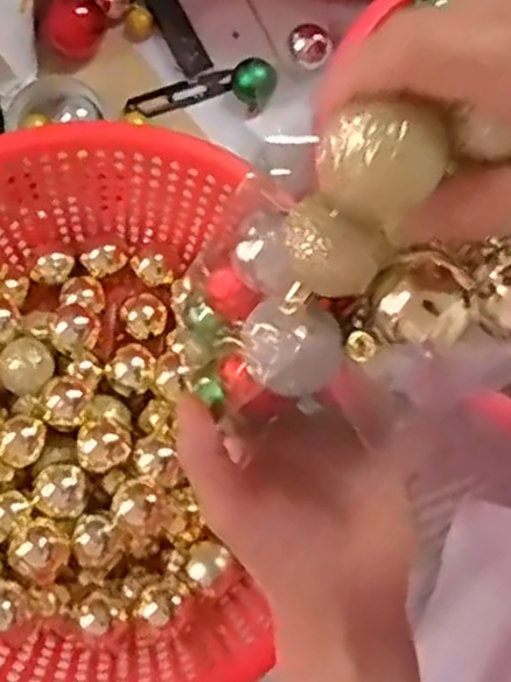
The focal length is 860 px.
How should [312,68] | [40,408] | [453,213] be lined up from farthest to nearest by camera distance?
[312,68] → [40,408] → [453,213]

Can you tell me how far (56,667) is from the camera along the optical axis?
21.47 inches

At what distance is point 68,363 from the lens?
0.625 metres

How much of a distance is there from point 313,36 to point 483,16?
1.630 feet

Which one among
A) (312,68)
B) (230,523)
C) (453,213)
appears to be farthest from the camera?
(312,68)

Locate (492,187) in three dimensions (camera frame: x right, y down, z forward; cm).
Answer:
(7.4, -4.9, 27.4)

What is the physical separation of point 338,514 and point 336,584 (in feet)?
0.096

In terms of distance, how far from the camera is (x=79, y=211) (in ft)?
2.101

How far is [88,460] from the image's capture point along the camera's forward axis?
0.589 metres

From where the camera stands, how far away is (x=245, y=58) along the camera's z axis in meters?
0.733

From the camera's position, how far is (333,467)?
1.386 feet

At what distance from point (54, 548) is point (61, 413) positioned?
8.8 cm

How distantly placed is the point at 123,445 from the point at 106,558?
73mm

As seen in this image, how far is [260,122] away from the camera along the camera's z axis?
2.359 feet

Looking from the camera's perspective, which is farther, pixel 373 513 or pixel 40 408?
pixel 40 408

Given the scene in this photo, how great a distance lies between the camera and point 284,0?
2.440ft

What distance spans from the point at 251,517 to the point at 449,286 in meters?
0.141

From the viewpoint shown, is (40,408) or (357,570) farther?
(40,408)

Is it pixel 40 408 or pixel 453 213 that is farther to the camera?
pixel 40 408

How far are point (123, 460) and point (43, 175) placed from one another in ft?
0.692

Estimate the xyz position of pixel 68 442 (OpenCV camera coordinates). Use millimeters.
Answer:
(-133, 70, 609)

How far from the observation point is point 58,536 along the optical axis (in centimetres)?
57.0

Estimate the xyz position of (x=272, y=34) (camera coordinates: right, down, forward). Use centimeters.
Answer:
(1.6, -27.0, 73.4)
